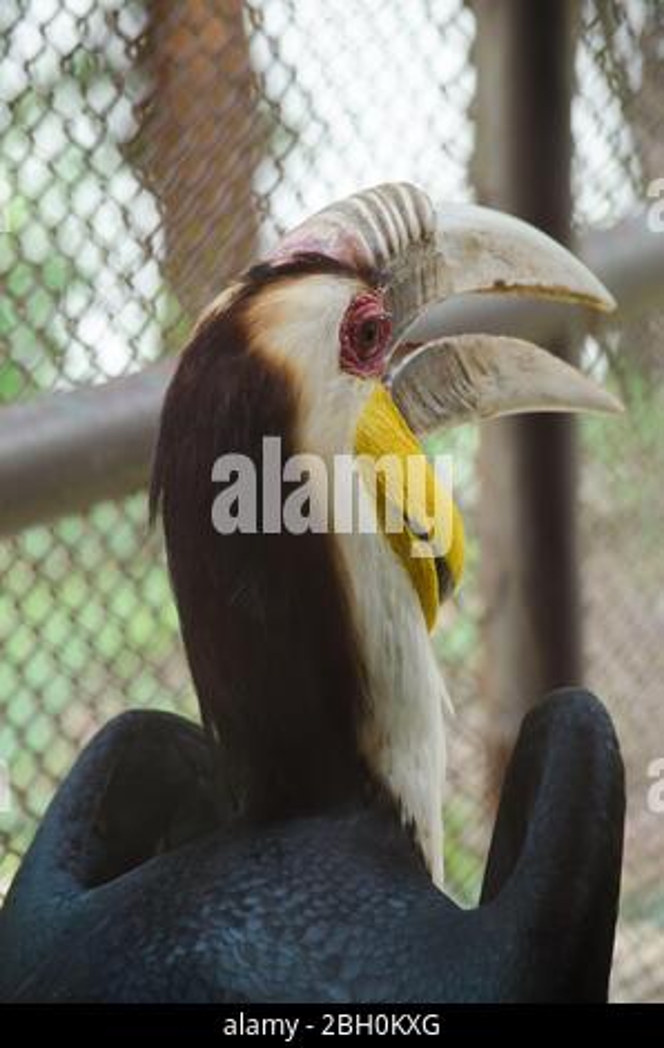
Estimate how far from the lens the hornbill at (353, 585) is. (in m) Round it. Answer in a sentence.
Measured from the camera, the hornbill at (353, 585) is 1.6 m away.
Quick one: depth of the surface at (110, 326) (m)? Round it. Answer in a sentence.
Looking through the camera, the surface at (110, 326) is about 1.8 m away.
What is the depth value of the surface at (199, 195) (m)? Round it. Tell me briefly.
The camera depth at the surface at (199, 195) is 1.9 m.
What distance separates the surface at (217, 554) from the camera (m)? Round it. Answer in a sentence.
Measured from the camera, the surface at (217, 554) is 1.6 m away.
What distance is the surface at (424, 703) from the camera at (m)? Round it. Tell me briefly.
The surface at (424, 703) sits 1.7 m from the camera.
